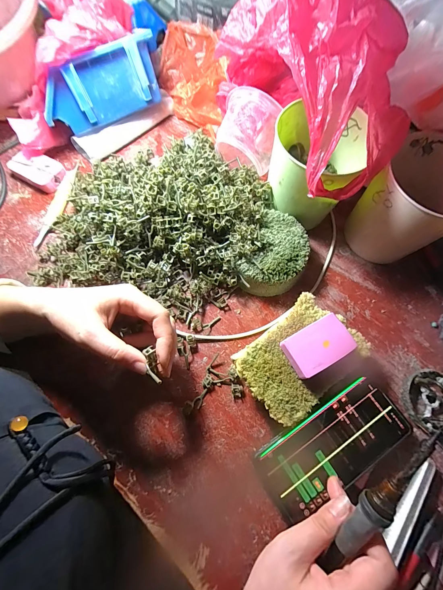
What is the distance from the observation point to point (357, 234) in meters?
0.35

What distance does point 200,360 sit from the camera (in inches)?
12.23

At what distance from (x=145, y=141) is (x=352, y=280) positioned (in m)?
0.40

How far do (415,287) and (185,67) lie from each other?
21.53 inches

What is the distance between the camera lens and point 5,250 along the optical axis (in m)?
0.35

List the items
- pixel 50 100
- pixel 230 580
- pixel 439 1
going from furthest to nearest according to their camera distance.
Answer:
pixel 50 100 → pixel 230 580 → pixel 439 1

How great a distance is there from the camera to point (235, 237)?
0.31 m

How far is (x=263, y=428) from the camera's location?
0.947ft

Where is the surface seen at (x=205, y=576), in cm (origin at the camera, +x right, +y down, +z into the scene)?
(-1.6, 27.4, 24.5)

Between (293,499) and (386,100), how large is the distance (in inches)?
16.50

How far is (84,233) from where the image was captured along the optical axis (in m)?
0.33

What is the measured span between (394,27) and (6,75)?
0.42 metres

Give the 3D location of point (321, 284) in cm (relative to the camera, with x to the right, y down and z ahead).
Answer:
(13.8, -1.4, 34.8)

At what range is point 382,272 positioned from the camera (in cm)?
35.8

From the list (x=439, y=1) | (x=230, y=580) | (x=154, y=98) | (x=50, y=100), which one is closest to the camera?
(x=439, y=1)

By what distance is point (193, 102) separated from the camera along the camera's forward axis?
0.41m

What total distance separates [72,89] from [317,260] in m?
0.39

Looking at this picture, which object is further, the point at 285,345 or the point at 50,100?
the point at 50,100

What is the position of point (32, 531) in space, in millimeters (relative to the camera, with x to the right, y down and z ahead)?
(-113, 141, 150)

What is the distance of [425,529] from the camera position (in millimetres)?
256

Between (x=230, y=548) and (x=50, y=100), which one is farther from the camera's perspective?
(x=50, y=100)

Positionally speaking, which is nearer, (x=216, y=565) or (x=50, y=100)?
(x=216, y=565)

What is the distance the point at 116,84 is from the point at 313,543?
554 millimetres
